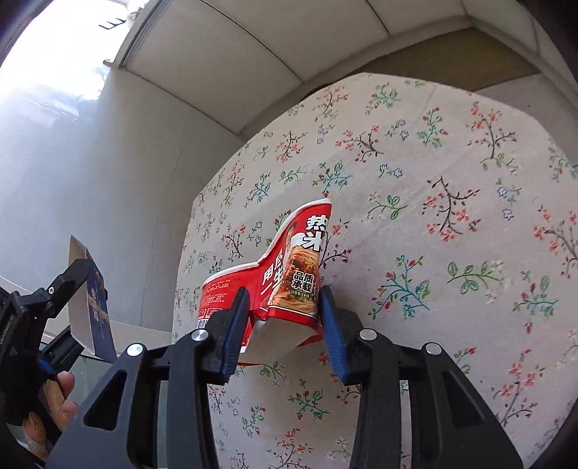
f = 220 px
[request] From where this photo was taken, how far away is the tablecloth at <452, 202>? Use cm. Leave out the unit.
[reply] 13
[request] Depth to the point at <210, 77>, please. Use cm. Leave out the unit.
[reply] 65
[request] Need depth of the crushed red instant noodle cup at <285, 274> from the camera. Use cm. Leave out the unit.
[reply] 11
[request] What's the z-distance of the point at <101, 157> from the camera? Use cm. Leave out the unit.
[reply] 44
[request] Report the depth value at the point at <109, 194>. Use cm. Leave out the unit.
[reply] 45
